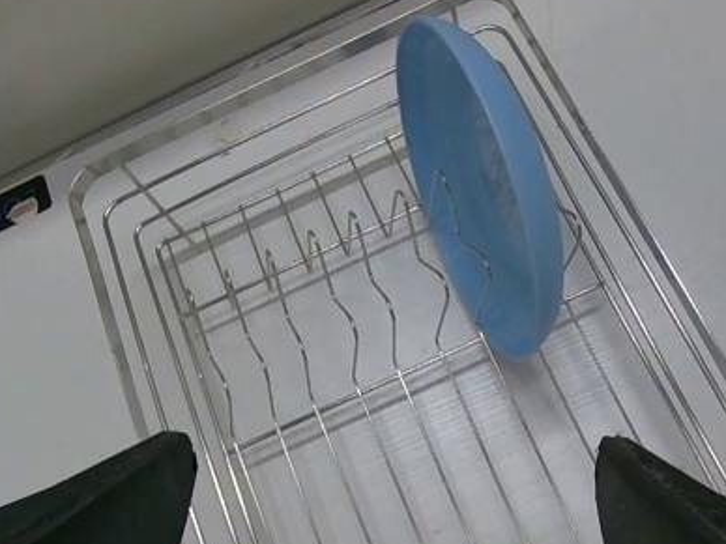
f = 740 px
Ignoring sideways offset, the blue plate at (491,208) is ahead of the fingertips along the tool axis by 27.7cm.
The arm's lateral step to align the jaws with the blue plate is 4.9cm to the right.
